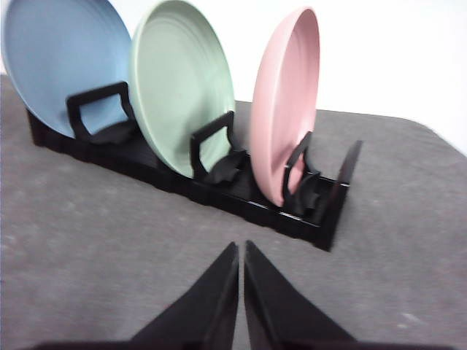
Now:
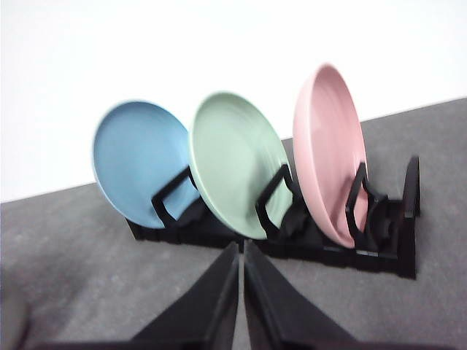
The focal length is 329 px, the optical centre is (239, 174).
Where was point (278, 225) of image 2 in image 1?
[208, 170]
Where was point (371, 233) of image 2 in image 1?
[299, 199]
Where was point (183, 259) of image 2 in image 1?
[87, 178]
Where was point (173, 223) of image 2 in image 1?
[85, 136]
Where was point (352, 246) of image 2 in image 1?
[281, 204]
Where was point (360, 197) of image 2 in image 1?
[295, 167]
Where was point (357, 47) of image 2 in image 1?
[330, 32]
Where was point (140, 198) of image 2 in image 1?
[53, 96]
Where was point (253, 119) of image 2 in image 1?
[213, 53]
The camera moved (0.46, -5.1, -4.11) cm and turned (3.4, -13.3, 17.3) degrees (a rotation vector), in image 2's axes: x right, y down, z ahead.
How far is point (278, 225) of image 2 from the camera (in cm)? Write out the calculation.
Same point in image 1: (208, 170)
Lens distortion: small
Corrected for the turn = (208, 170) rotated by (-3.4, 13.3, -17.3) degrees = (287, 187)
Parallax in y = 187 - 225 = -38 px
Pixels from centre = 187 - 174 = 13 px
Depth = (focal length · move down - pixels from centre · move ahead) / parallax = (329 · (-5.1) - 13 · (-4.11)) / (-38) = (-1677.9 - (-53.43)) / (-38) = -1624.47 / (-38) = 42.7 cm
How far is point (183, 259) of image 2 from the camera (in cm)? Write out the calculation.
Same point in image 1: (87, 178)
Lens distortion: small
Corrected for the turn = (87, 178) rotated by (-3.4, 13.3, -17.3) degrees = (181, 227)
Parallax in y = 227 - 259 = -32 px
Pixels from centre = 227 - 174 = 53 px
Depth = (focal length · move down - pixels from centre · move ahead) / parallax = (329 · (-5.1) - 53 · (-4.11)) / (-32) = (-1677.9 - (-217.83)) / (-32) = -1460.07 / (-32) = 45.6 cm
